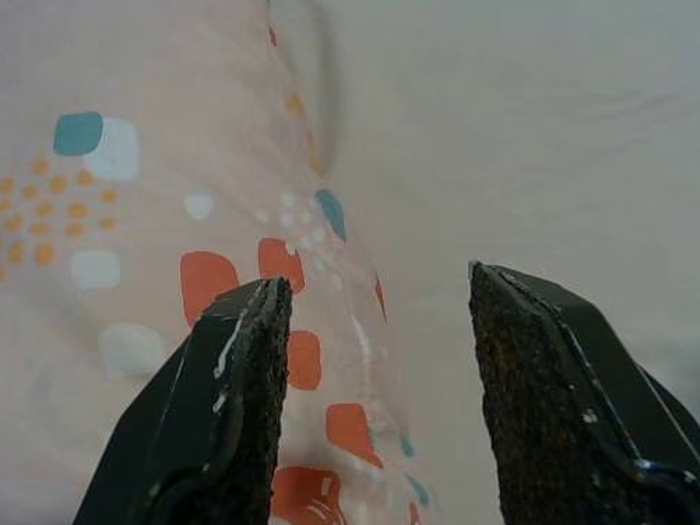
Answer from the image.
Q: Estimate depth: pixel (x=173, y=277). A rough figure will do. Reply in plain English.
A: 21 cm.
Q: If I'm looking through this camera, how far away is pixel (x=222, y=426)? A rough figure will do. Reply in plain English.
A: I'd say 7 cm.
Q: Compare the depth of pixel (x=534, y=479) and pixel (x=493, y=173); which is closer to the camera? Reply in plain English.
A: Pixel (x=534, y=479), it seems.
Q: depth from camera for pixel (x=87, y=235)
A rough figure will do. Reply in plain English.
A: Pixel (x=87, y=235) sits about 21 cm away.
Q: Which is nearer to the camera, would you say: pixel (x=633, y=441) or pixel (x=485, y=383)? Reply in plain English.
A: The nearer one is pixel (x=633, y=441).
